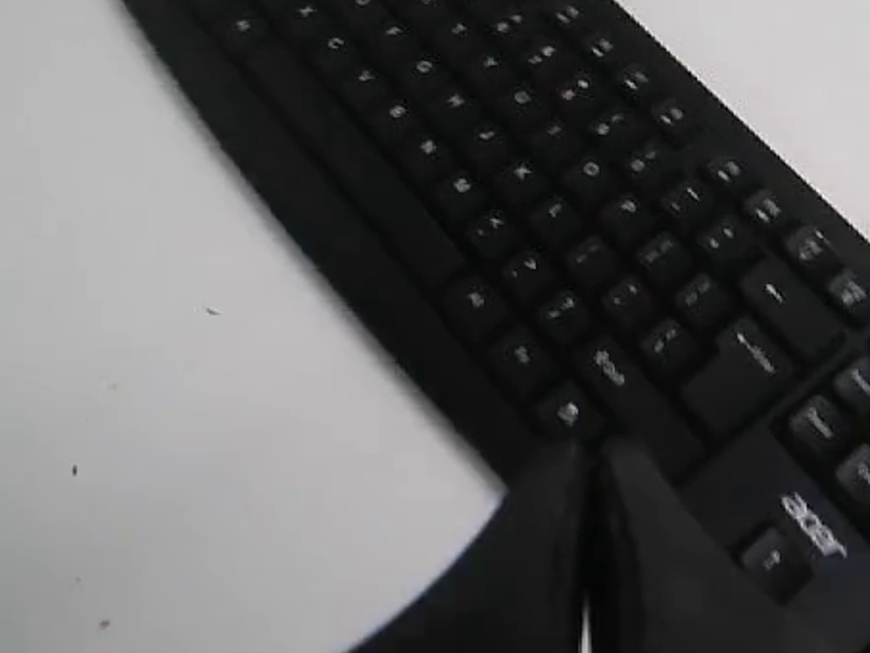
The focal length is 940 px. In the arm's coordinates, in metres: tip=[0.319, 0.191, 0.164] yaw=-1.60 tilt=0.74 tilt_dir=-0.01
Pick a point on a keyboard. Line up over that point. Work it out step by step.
Keyboard: at (584, 258)
Going straight down, the gripper lands at: (576, 623)
Offset right in the image ≈ 0.002 m
Offset up in the image ≈ 0.115 m
Image right, in the arm's axes = (cos(yaw), sin(yaw)) = (cos(-1.60), sin(-1.60)) = (-0.029, -1.000)
Image up, in the arm's axes = (-sin(yaw), cos(yaw)) = (1.000, -0.029)
Move = offset right · image right + offset up · image up = 0.002 · (-0.029, -1.000) + 0.115 · (1.000, -0.029) = (0.115, -0.005) m
Target = tip + move = (0.319, 0.191) + (0.115, -0.005) = (0.434, 0.186) m
Distance to move = √(0.115² + (-0.005)²) = 0.115 m
Already lined up (within 0.02 m)? 0.115 ≥ 0.02, so no
